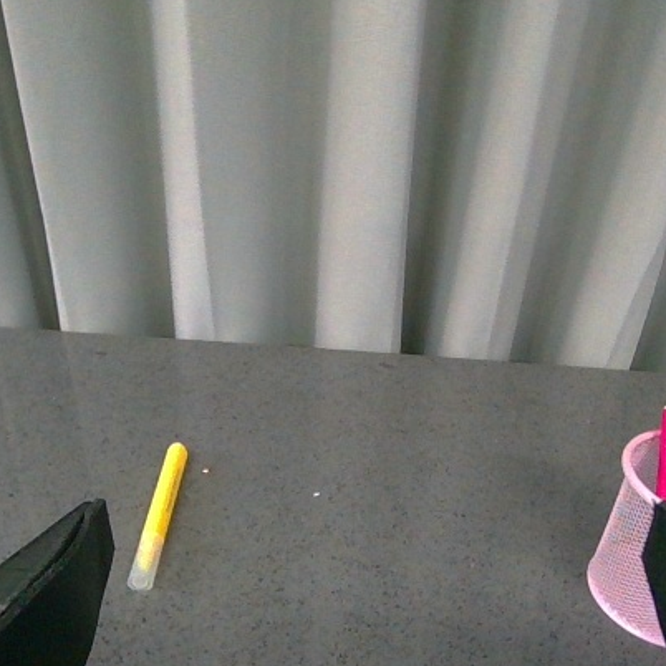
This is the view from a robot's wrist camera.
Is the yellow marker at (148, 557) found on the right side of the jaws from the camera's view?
no
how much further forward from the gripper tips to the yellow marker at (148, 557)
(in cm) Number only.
23.2
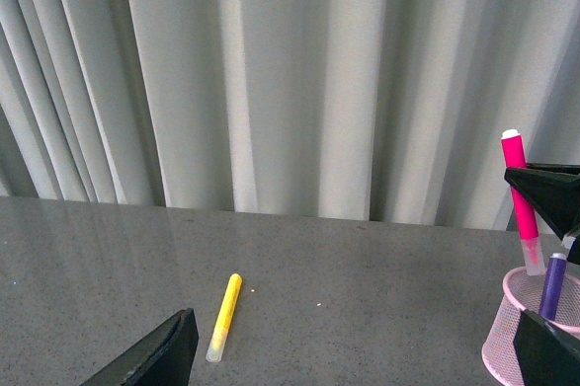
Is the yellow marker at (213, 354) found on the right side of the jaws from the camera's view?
no
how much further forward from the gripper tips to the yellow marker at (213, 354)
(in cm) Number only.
21.7
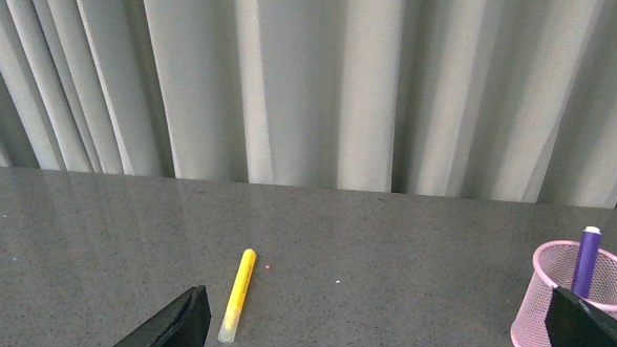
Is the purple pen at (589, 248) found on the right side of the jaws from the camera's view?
yes
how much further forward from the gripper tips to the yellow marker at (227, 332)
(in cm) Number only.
22.0
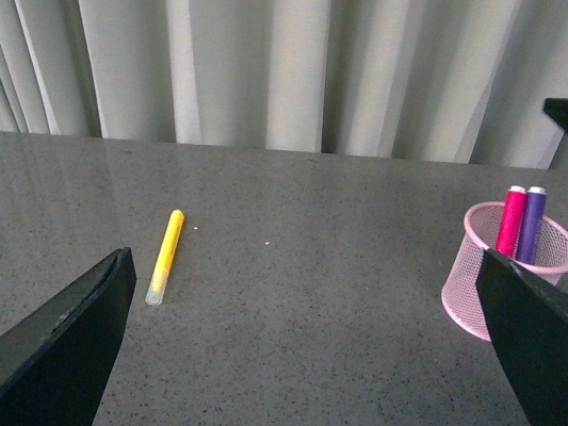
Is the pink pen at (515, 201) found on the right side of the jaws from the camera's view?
yes
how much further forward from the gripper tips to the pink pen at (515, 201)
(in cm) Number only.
20.4
